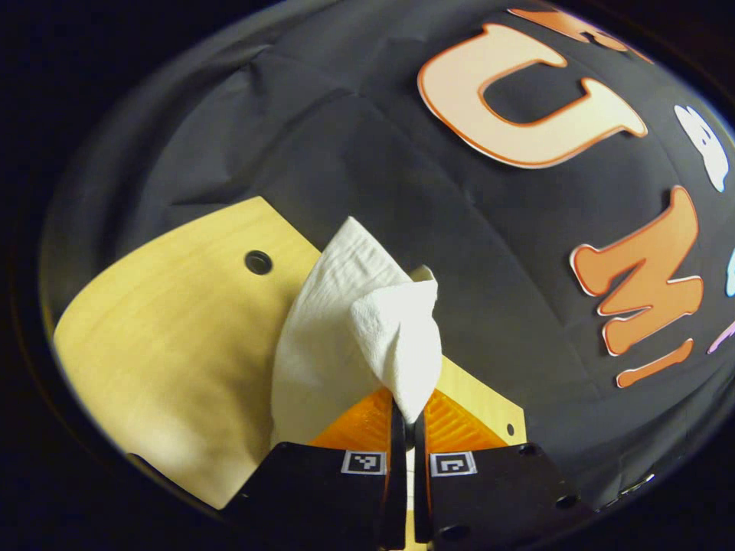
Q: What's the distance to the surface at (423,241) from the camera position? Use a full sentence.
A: The surface at (423,241) appears at a camera distance of 426 mm.
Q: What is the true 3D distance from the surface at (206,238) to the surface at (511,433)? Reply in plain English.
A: Straight-line distance, the surface at (206,238) to the surface at (511,433): 1020 mm.
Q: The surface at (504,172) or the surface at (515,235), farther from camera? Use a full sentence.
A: Of the surface at (504,172) and the surface at (515,235), the one farther from the camera is the surface at (515,235).
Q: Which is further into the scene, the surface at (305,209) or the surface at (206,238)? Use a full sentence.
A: Checking the surface at (305,209) against the surface at (206,238), the farther from the camera turns out to be the surface at (305,209).
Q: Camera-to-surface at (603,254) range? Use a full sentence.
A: From the lens, the surface at (603,254) is about 271 mm away.
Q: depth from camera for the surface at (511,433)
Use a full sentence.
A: Along the camera's viewing axis, the surface at (511,433) is 534 mm out.
